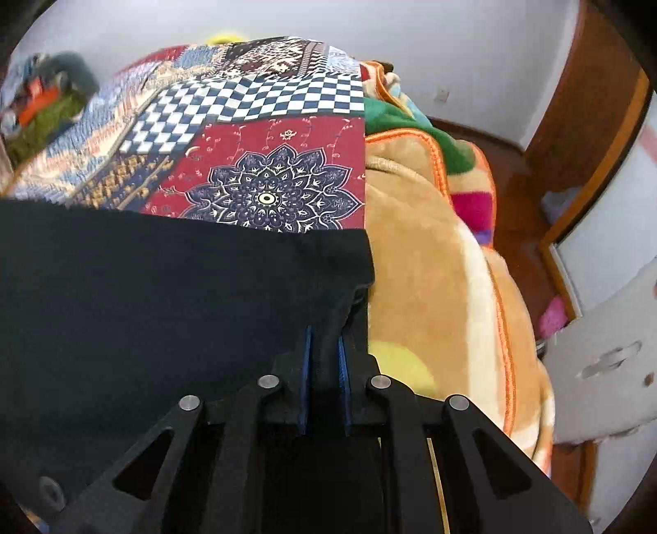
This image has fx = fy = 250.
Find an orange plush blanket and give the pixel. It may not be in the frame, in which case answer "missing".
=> (431, 254)
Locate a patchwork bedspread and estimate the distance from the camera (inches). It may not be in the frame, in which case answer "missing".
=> (262, 136), 8 inches
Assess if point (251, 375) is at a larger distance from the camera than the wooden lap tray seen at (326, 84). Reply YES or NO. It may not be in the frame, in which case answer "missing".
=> missing
